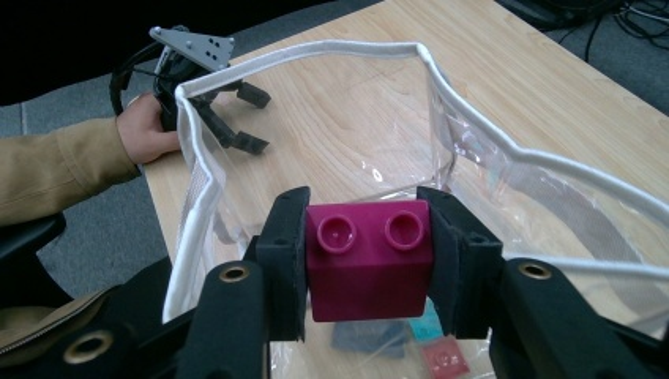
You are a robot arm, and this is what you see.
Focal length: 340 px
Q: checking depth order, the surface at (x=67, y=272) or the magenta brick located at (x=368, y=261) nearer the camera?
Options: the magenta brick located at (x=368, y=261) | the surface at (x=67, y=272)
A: the magenta brick located at (x=368, y=261)
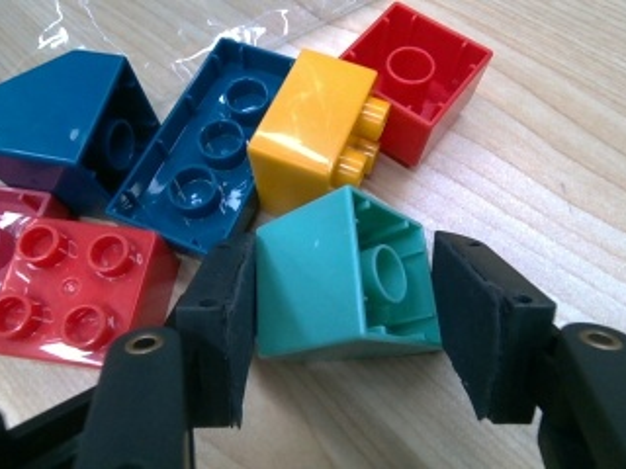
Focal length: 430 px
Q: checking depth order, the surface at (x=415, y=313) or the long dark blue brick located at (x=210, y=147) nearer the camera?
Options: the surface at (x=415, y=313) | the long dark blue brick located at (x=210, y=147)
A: the surface at (x=415, y=313)
